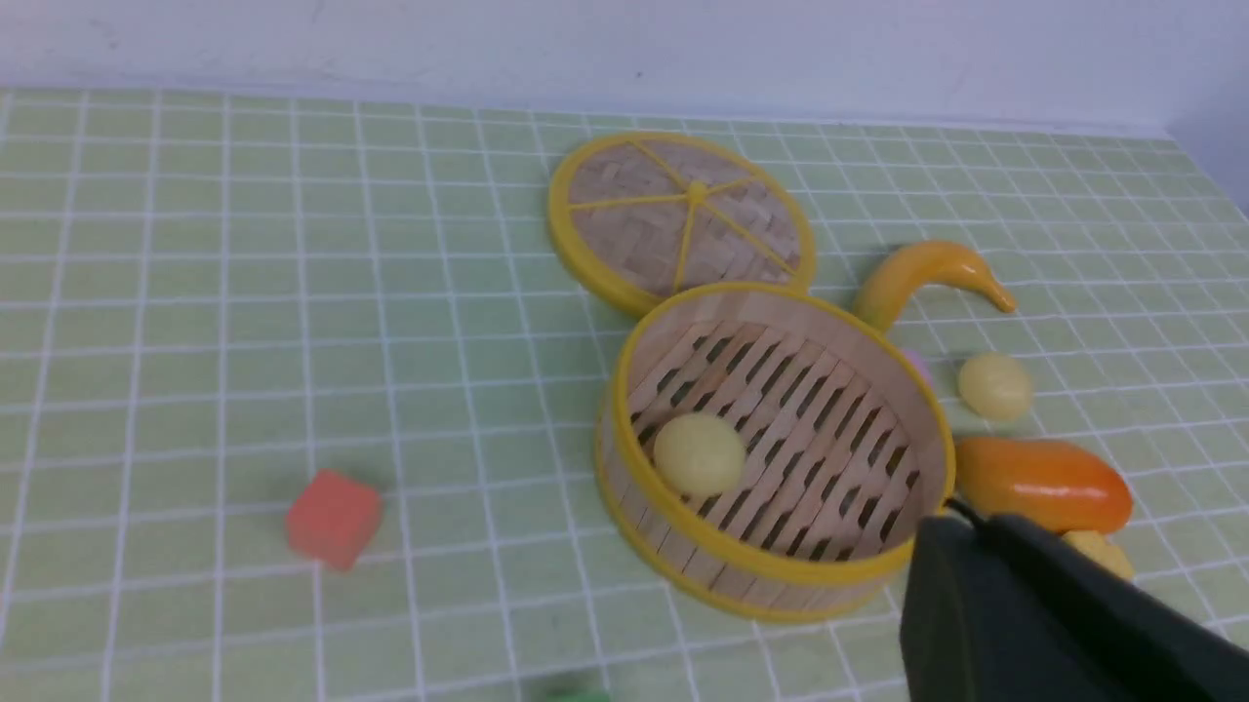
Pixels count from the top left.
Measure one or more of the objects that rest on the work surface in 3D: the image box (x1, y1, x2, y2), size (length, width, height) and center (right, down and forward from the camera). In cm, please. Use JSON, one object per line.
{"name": "red block", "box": [286, 470, 382, 570], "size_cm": [4.0, 3.8, 3.7], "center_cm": [-15.7, 9.6, 48.2]}

